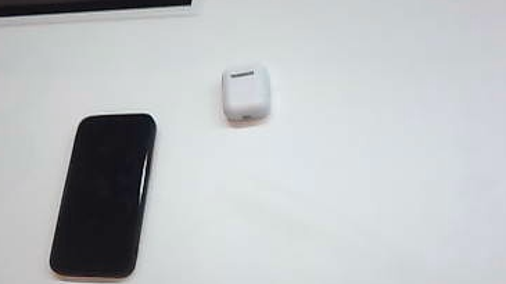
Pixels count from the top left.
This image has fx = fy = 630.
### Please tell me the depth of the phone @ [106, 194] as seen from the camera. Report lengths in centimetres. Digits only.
58.1

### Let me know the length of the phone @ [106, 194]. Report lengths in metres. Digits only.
0.164

